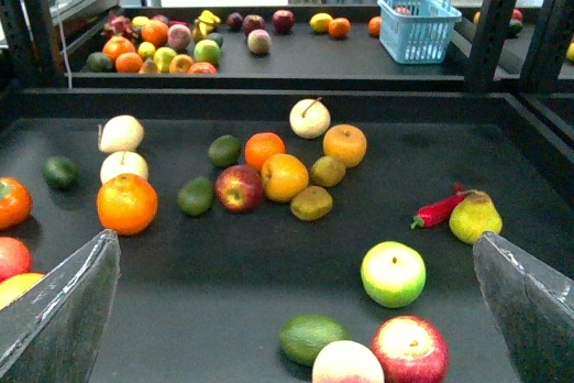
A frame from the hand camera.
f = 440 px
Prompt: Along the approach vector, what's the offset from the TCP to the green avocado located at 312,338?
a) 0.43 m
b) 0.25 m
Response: b)

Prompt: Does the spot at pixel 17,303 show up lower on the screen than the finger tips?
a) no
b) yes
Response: b)

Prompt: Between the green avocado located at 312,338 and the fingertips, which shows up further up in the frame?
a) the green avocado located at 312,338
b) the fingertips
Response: b)

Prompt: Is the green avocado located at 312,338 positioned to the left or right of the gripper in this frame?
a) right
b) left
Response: a)

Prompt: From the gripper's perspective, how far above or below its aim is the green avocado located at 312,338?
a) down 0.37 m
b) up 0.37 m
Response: a)

